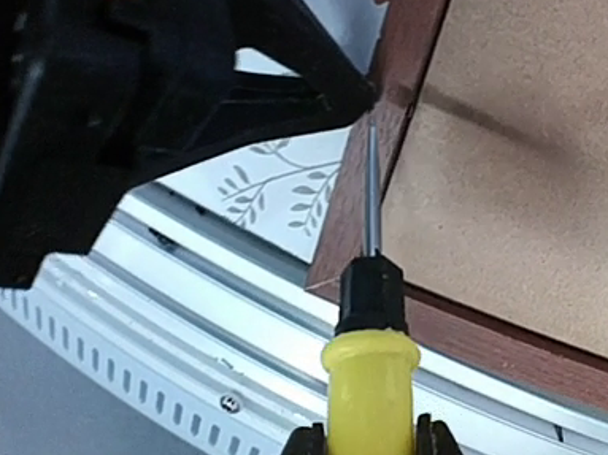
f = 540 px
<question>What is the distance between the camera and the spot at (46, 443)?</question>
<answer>Somewhere near 350 mm.</answer>
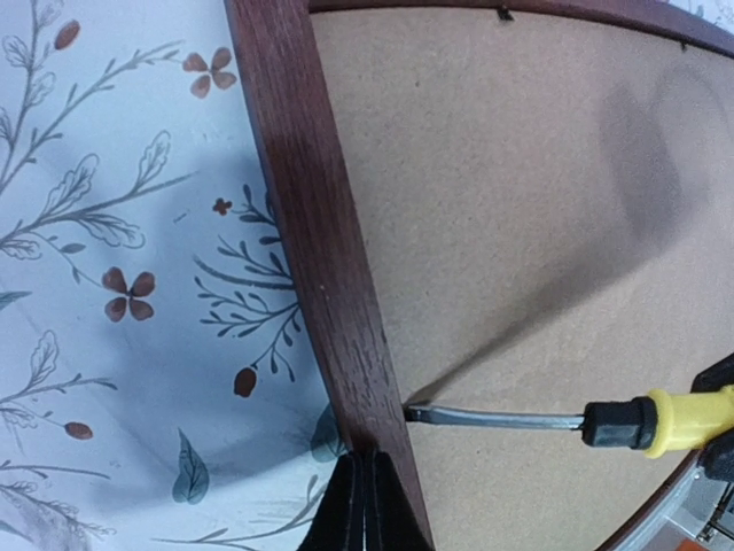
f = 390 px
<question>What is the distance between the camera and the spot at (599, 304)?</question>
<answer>Somewhere near 128 mm.</answer>
